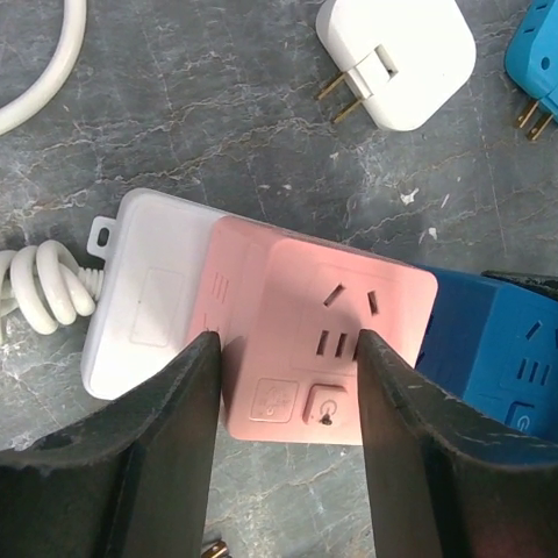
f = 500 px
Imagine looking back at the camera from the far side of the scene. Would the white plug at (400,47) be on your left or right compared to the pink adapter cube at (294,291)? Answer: Left
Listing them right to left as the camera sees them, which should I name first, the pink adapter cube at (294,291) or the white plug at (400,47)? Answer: The white plug
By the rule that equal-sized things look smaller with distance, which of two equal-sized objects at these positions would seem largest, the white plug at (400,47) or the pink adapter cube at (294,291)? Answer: The pink adapter cube
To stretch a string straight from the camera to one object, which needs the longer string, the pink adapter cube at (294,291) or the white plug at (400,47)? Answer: The white plug
